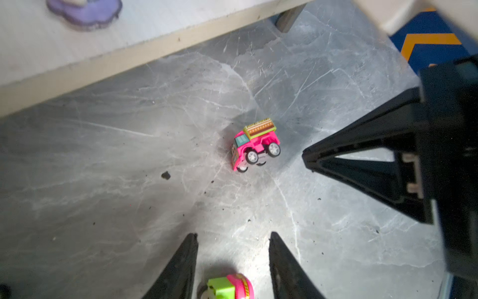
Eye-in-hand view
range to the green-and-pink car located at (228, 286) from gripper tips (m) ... 0.049
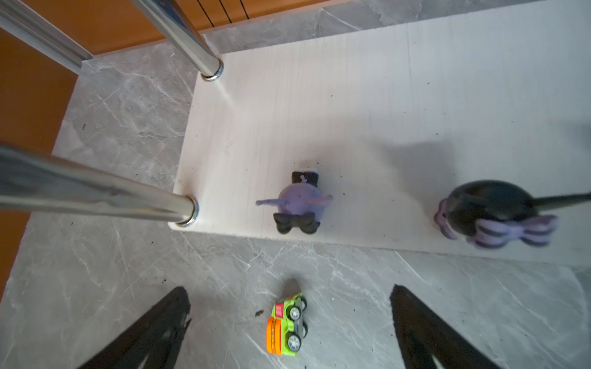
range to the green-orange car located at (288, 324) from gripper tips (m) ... 0.129
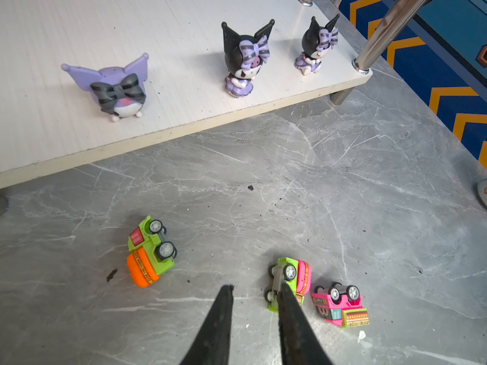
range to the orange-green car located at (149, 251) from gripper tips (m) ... 0.123
